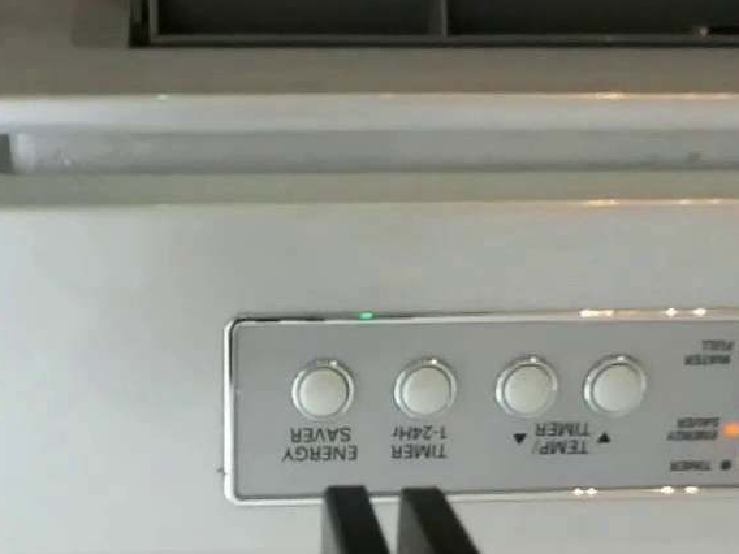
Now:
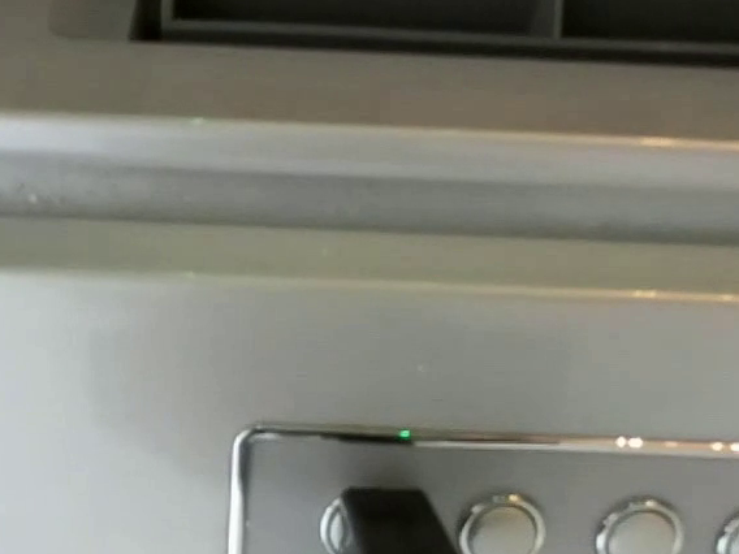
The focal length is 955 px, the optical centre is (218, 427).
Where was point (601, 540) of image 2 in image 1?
[499, 391]
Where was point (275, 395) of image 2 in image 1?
[252, 293]
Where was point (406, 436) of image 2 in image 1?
[352, 317]
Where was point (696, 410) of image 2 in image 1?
[556, 286]
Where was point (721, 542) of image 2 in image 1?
[586, 388]
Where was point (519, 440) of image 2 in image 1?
[431, 316]
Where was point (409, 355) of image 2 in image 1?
[346, 256]
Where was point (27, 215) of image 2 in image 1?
[62, 174]
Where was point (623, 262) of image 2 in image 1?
[495, 182]
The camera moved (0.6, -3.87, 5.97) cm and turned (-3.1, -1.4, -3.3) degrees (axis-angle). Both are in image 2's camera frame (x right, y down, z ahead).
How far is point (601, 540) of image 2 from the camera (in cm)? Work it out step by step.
Match in image 1: (499, 391)
Lens distortion: small
With the camera's turn undone = (499, 391) rotated by (3.1, 1.4, 3.3) degrees = (529, 356)
Shift in y = 356 - 540 = -184 px
Pixels from centre = 356 - 427 = -71 px
Depth = (focal length * move down - pixels from centre * move ahead) / shift = (955 * (-3.87) - (-71) * 5.97) / (-184) = (-3695.85 - (-423.87)) / (-184) = -3271.98 / (-184) = 17.8 cm
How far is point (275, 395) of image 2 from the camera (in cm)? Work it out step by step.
Match in image 1: (252, 293)
Lens distortion: small
With the camera's turn undone = (252, 293) rotated by (3.1, 1.4, 3.3) degrees = (285, 243)
Shift in y = 243 - 395 = -152 px
Pixels from centre = 243 - 427 = -184 px
Depth = (focal length * move down - pixels from centre * move ahead) / shift = (955 * (-3.87) - (-184) * 5.97) / (-152) = (-3695.85 - (-1098.48)) / (-152) = -2597.37 / (-152) = 17.1 cm
